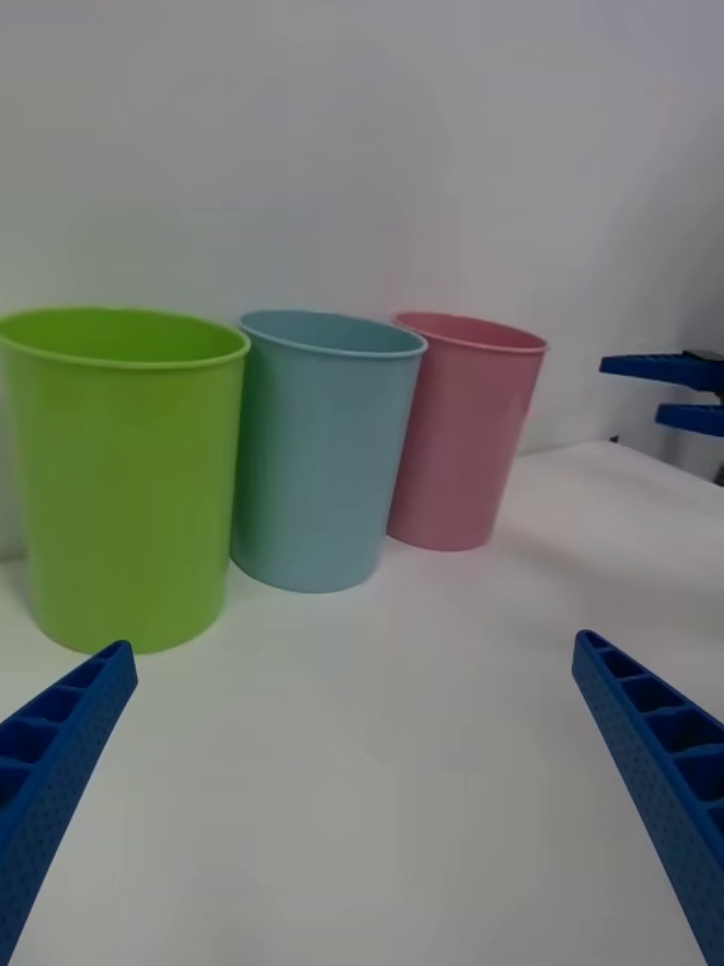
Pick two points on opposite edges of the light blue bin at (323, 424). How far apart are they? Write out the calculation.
Real size ≈ 26.5 cm
Opposite edges: (323, 590), (334, 314)
Apparent size = √((334 − 323)² + (590 − 314)²) = 276 px
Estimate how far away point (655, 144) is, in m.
0.824
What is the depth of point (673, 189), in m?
0.891
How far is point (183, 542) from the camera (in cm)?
41.9
